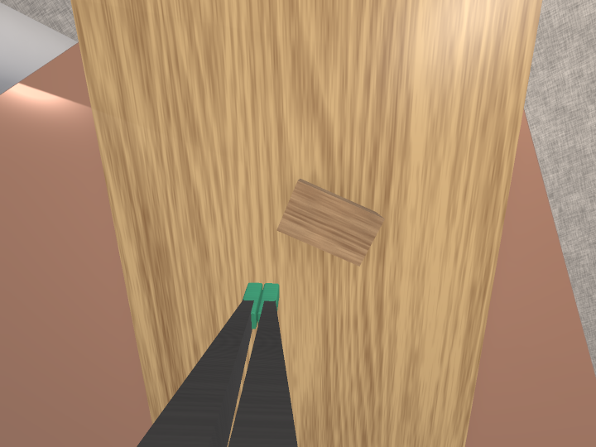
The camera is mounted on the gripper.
So how far away from us is the block at (329, 222) in this picture? Reply in plain English.

The block at (329, 222) has a depth from the camera of 0.184m.

Please report the distance between the lens and the point at (449, 158). Reply in plain English.

The point at (449, 158) sits 0.194m from the camera.

Could you estimate how far the point at (369, 422) is from the camera? Reply in plain English.

Along the camera's viewing axis, the point at (369, 422) is 0.258m out.

Camera-wise, the point at (130, 97) or the point at (103, 339), which is closer? Reply in plain English.

Between the point at (103, 339) and the point at (130, 97), the nearer to the camera turns out to be the point at (130, 97).

The point at (109, 88): less than 0.094m from camera? (Y/N)

N

